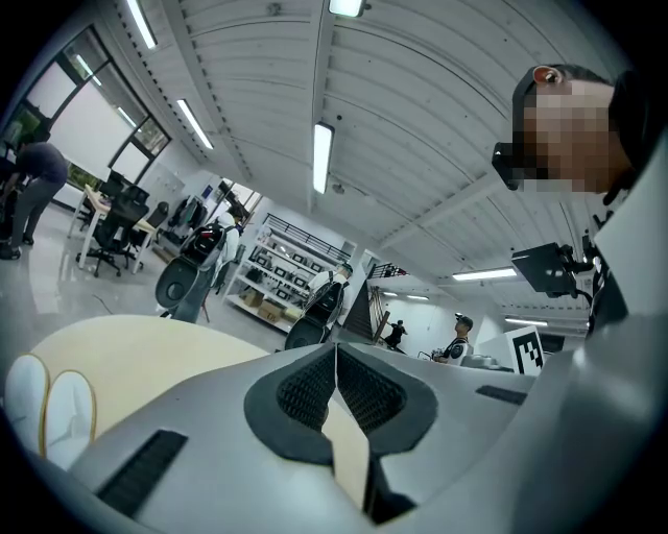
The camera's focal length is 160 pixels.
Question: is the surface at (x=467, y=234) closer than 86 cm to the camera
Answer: no

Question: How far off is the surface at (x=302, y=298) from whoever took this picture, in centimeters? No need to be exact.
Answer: Its depth is about 325 cm.

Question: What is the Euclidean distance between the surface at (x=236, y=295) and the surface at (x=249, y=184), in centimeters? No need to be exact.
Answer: Best guess: 295 cm.

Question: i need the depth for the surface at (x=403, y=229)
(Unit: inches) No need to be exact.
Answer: Somewhere near 112 in.

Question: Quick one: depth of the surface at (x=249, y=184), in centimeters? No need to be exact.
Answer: Roughly 369 cm.

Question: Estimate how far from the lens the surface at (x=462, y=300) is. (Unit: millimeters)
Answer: It's 4096 mm away.

